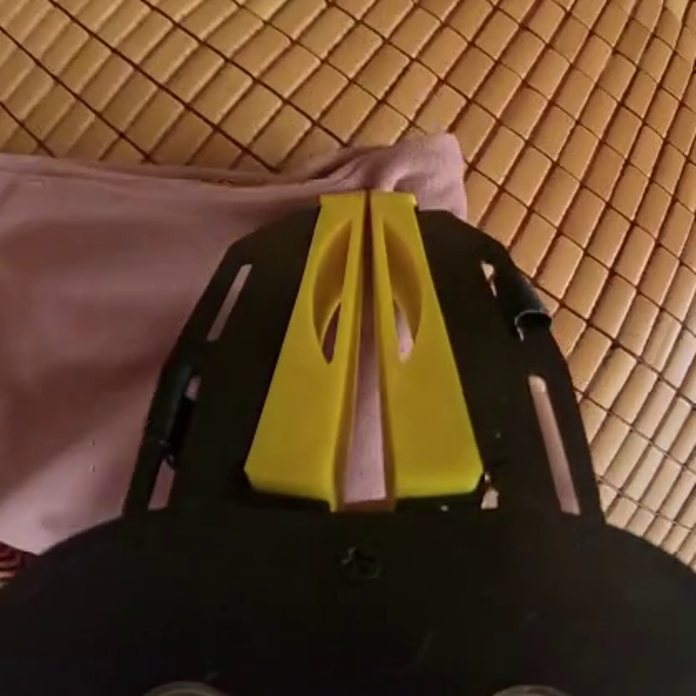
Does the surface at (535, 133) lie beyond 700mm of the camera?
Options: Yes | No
No
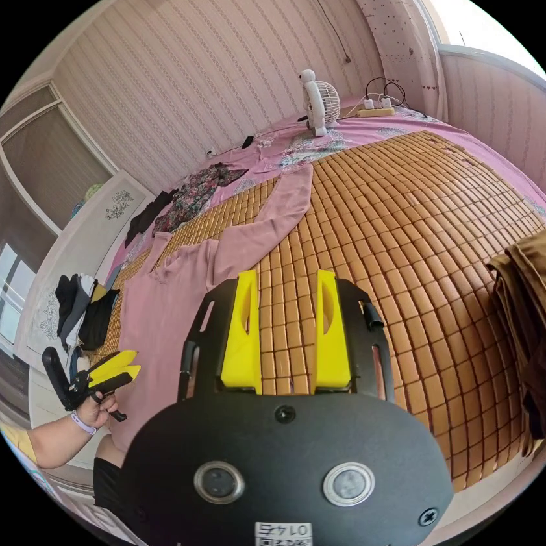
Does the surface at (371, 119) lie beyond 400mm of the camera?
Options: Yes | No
Yes
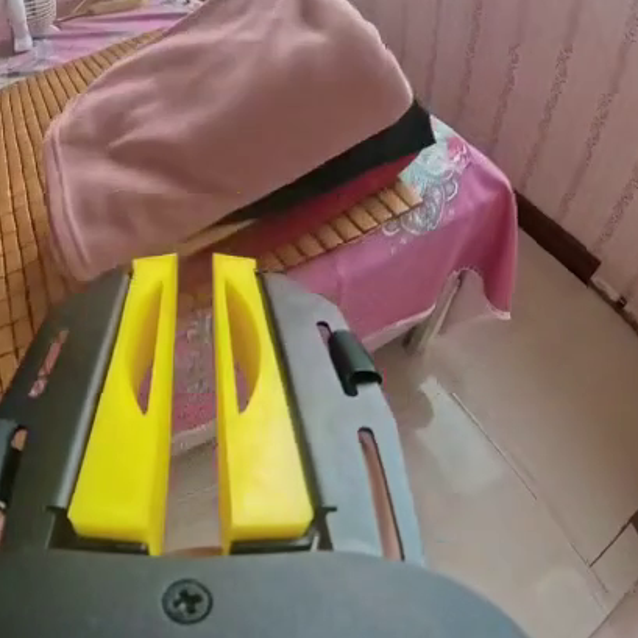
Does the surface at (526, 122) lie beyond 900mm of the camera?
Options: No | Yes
Yes
